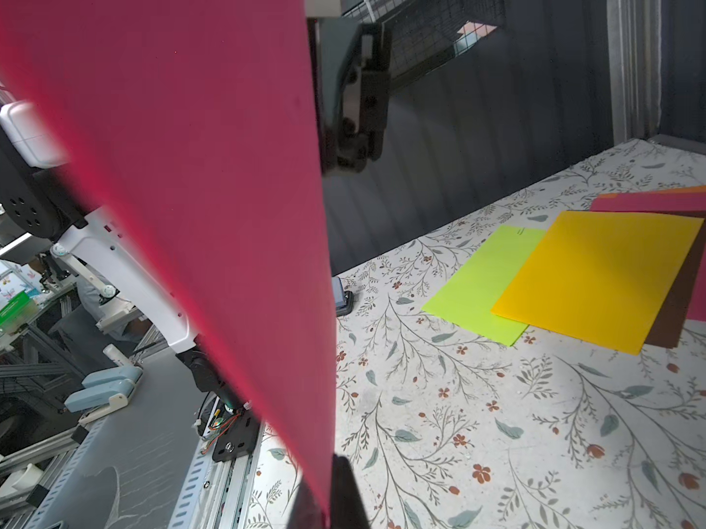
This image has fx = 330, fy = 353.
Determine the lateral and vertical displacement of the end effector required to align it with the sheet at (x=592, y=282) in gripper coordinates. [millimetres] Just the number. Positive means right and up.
(309, -82)
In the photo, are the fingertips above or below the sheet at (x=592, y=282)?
below
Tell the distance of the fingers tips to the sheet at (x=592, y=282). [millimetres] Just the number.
434
